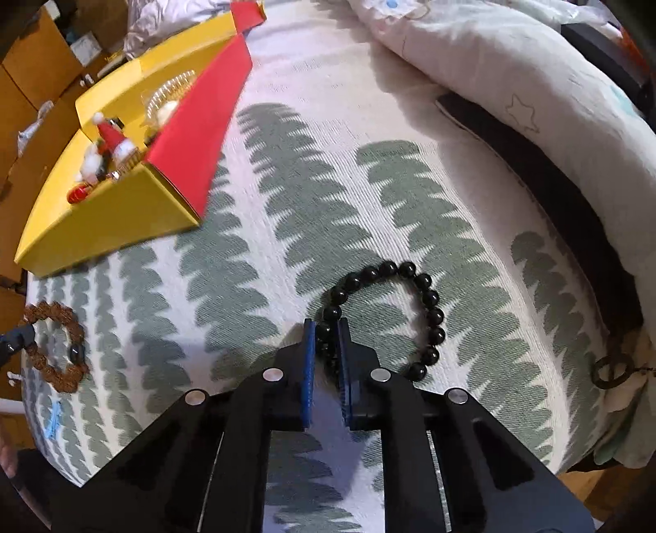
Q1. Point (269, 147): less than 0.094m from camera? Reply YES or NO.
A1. NO

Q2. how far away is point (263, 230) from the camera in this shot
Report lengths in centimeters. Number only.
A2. 14

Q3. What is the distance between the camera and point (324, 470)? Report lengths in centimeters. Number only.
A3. 10

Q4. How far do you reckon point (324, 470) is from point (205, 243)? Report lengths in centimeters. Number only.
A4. 14

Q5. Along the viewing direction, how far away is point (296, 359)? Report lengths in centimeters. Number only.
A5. 9

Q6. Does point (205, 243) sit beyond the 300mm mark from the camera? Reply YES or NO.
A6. NO

